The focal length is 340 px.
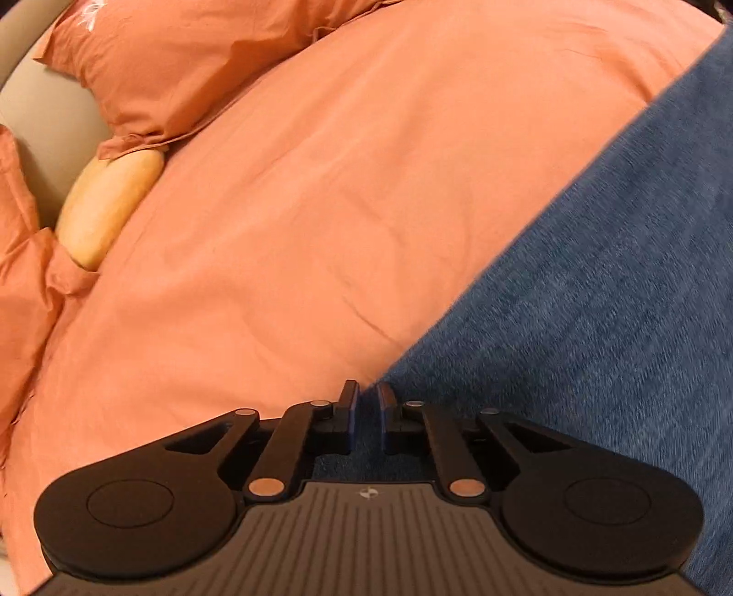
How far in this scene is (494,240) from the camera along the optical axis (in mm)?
147

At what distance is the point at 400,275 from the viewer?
15.9 cm

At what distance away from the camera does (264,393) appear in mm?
162

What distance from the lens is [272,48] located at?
35.1cm

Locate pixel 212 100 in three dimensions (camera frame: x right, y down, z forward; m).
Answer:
(-0.210, -0.274, 0.360)

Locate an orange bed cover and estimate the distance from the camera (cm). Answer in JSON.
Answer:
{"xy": [344, 183], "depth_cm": 20.1}

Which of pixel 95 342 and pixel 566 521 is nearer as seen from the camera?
pixel 566 521

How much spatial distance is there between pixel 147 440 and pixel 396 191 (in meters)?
0.227

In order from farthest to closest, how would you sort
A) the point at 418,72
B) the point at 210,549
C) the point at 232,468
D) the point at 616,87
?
the point at 418,72
the point at 616,87
the point at 232,468
the point at 210,549

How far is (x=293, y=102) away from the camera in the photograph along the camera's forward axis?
28.4 cm

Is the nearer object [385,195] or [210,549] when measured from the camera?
[210,549]

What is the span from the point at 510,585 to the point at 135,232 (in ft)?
1.383

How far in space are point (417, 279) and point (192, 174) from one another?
0.288m

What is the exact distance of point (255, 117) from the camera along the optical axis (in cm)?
30.2

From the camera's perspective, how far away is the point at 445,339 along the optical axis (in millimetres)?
128

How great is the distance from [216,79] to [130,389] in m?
0.380

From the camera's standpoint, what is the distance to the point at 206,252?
0.229 meters

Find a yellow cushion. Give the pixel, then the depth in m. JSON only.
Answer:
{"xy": [109, 206], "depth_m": 0.336}

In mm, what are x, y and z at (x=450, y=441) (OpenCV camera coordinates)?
(19, 33, 77)
